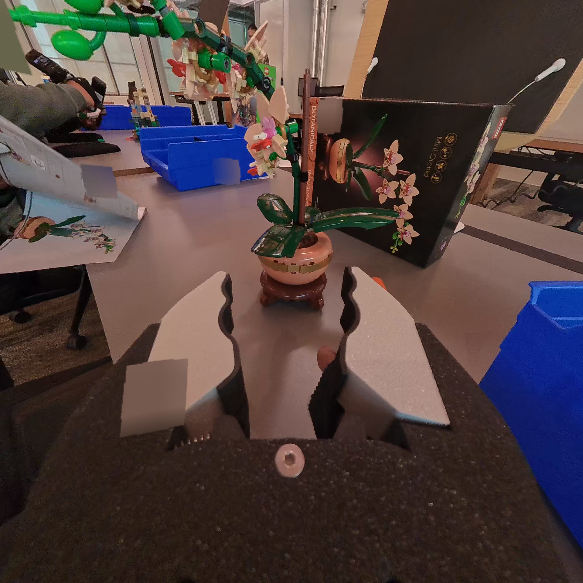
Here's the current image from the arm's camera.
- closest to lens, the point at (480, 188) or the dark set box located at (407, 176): The dark set box located at (407, 176).
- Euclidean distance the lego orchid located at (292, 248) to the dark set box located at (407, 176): 23.4 centimetres.
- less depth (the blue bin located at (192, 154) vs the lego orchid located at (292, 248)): The lego orchid.
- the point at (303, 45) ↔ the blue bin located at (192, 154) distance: 617.5 centimetres.
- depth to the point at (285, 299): 26.6 centimetres.
